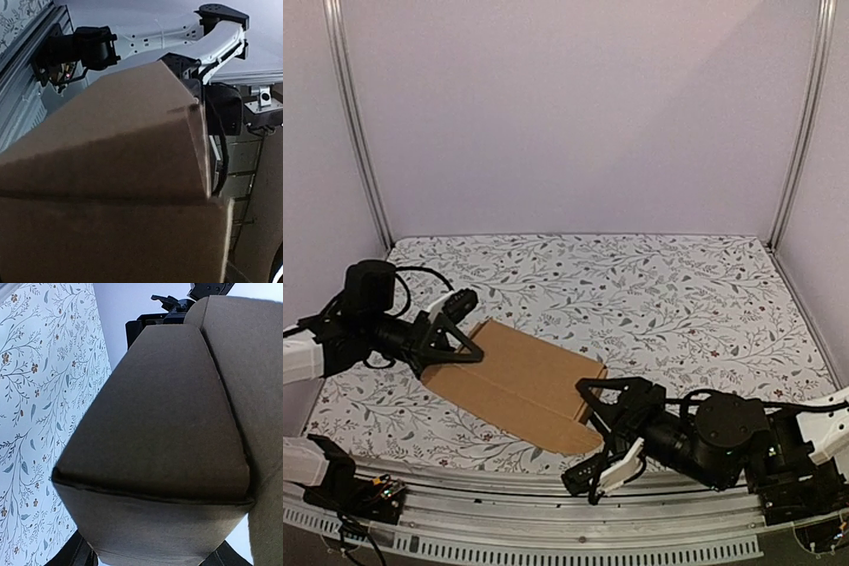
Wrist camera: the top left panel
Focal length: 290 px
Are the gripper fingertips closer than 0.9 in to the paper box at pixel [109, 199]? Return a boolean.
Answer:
False
